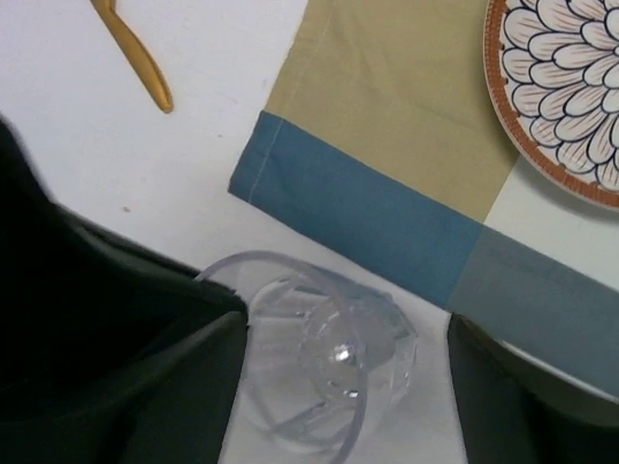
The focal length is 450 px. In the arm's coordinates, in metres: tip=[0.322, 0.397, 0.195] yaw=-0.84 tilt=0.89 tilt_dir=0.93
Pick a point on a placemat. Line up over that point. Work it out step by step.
Placemat: pixel (379, 152)
Going straight down, the gripper lands at: (414, 293)
Error right in the picture ≈ -0.025 m
Error up in the picture ≈ 0.098 m
Picture right, in the arm's axes = (cos(yaw), sin(yaw)) = (cos(-0.84), sin(-0.84)) = (0.667, -0.745)
Picture up, in the arm's axes = (-sin(yaw), cos(yaw)) = (0.745, 0.667)
Move = error right × picture right + error up × picture up = -0.025 × (0.667, -0.745) + 0.098 × (0.745, 0.667) = (0.056, 0.084) m
Goal = tip + move = (0.322, 0.397) + (0.056, 0.084) = (0.378, 0.481) m
Distance to move = √(0.056² + 0.084²) = 0.101 m
Lined up already (within 0.02 m)? 0.101 ≥ 0.02, so no
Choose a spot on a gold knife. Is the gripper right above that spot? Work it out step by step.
Gold knife: pixel (138, 55)
Going straight down, the gripper lands at: (414, 293)
Error right in the picture ≈ -0.220 m
Error up in the picture ≈ 0.183 m
Picture right, in the arm's axes = (cos(yaw), sin(yaw)) = (cos(-0.84), sin(-0.84)) = (0.667, -0.745)
Picture up, in the arm's axes = (-sin(yaw), cos(yaw)) = (0.745, 0.667)
Move = error right × picture right + error up × picture up = -0.220 × (0.667, -0.745) + 0.183 × (0.745, 0.667) = (-0.010, 0.286) m
Goal = tip + move = (0.322, 0.397) + (-0.010, 0.286) = (0.312, 0.683) m
Distance to move = √((-0.010)² + 0.286²) = 0.286 m
Lined up (within 0.02 m)? 0.286 ≥ 0.02, so no
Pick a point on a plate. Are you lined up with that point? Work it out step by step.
Plate: pixel (611, 84)
Going straight down, the gripper lands at: (414, 293)
Error right in the picture ≈ 0.122 m
Error up in the picture ≈ 0.133 m
Picture right, in the arm's axes = (cos(yaw), sin(yaw)) = (cos(-0.84), sin(-0.84)) = (0.667, -0.745)
Picture up, in the arm's axes = (-sin(yaw), cos(yaw)) = (0.745, 0.667)
Move = error right × picture right + error up × picture up = 0.122 × (0.667, -0.745) + 0.133 × (0.745, 0.667) = (0.180, -0.002) m
Goal = tip + move = (0.322, 0.397) + (0.180, -0.002) = (0.502, 0.395) m
Distance to move = √(0.180² + (-0.002)²) = 0.180 m
Lined up (within 0.02 m)? 0.180 ≥ 0.02, so no
